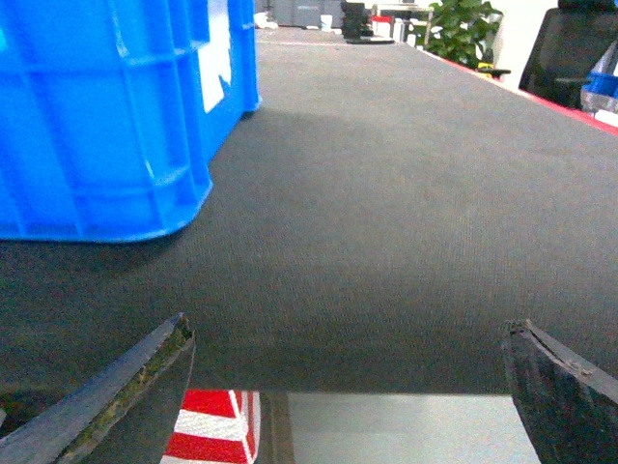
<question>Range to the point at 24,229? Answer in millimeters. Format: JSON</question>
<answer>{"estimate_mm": 209}</answer>
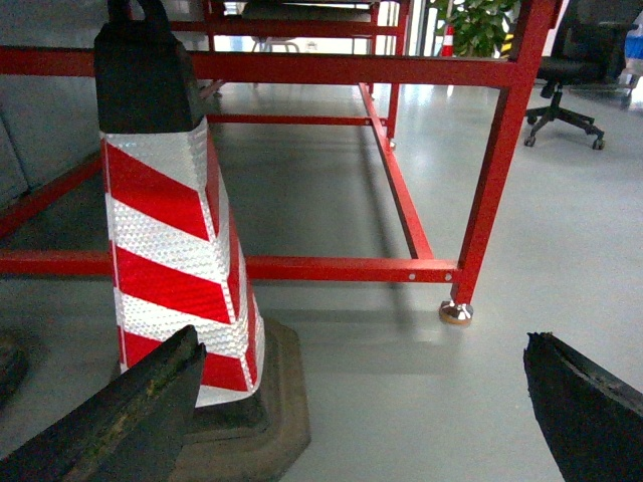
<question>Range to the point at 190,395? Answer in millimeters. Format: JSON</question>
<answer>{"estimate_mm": 91}</answer>
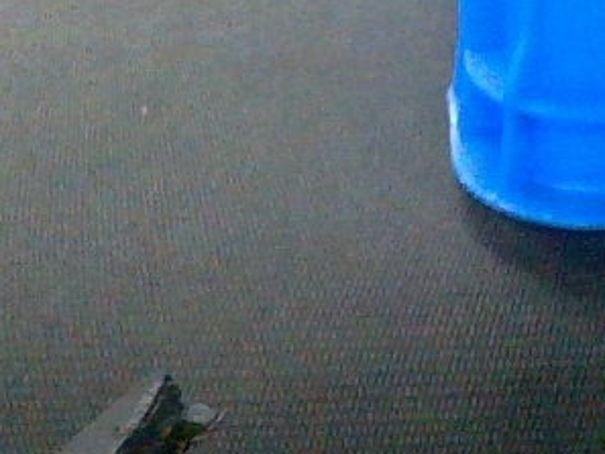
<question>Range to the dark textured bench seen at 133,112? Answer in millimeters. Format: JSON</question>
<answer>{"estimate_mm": 279}</answer>
